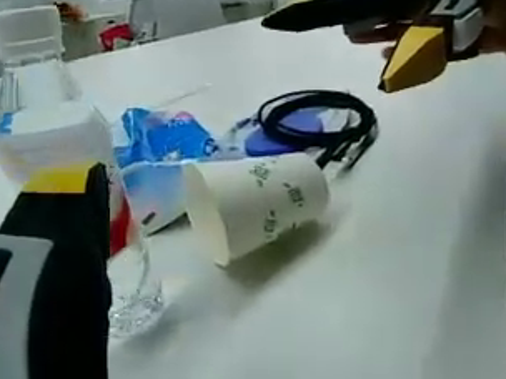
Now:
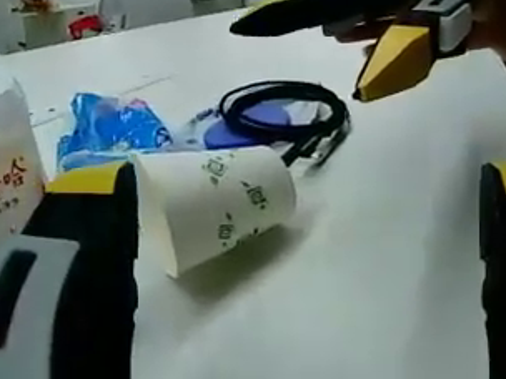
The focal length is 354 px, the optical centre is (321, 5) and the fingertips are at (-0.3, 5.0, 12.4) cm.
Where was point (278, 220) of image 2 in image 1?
[313, 216]
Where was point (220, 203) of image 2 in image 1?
[265, 202]
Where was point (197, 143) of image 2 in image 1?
[238, 150]
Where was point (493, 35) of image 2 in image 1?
[504, 40]
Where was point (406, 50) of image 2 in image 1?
[423, 49]
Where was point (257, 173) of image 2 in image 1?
[296, 176]
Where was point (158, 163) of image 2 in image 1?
[213, 170]
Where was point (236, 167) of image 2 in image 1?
[278, 171]
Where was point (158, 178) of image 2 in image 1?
[213, 183]
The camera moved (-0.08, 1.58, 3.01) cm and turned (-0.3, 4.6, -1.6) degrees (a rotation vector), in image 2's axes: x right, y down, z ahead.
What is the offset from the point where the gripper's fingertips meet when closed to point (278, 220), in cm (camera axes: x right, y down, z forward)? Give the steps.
Match in image 1: (313, 216)
Lens distortion: too large to triangulate
Depth ≈ 17.7 cm
Right of the camera ≈ -2.4 cm
Down from the camera ≈ 12.5 cm
From the fingertips = (right, down, depth) - fingertips = (-2.4, 12.5, 17.7) - (-0.3, 5.0, 12.4) = (-2.1, 7.5, 5.3) cm
If I closed now, would that point be between the fingertips? no
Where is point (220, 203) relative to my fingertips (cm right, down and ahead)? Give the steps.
Match in image 1: (265, 202)
Lens distortion: too large to triangulate
Depth ≈ 14.7 cm
Right of the camera ≈ -4.9 cm
Down from the camera ≈ 9.6 cm
From the fingertips = (right, down, depth) - fingertips = (-4.9, 9.6, 14.7) - (-0.3, 5.0, 12.4) = (-4.6, 4.6, 2.3) cm
If I closed now, would that point be between the fingertips? no
